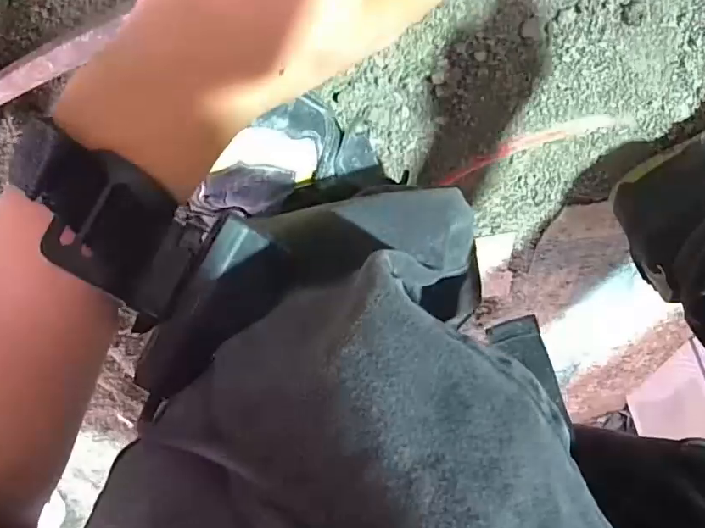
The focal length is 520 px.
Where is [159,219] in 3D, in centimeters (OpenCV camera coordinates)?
(-5.8, -1.4, 15.1)

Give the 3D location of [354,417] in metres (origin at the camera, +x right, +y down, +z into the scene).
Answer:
(0.001, 0.034, 0.111)

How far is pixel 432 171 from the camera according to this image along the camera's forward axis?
0.391m

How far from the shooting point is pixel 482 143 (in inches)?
14.75

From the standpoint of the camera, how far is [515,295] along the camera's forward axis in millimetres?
612

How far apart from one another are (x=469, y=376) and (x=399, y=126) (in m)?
0.253

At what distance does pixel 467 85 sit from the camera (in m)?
0.331

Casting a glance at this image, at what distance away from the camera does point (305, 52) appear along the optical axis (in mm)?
145

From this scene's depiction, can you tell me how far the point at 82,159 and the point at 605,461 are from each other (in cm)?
33.7

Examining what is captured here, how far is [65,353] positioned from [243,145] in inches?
6.27

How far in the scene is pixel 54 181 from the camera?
0.126 metres

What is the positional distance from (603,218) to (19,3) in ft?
1.651

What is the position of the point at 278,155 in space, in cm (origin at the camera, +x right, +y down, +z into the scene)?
(-3.9, -5.9, 27.6)

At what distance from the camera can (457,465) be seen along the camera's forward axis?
109 mm

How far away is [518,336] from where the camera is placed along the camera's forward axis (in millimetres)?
266

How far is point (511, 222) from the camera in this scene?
476mm
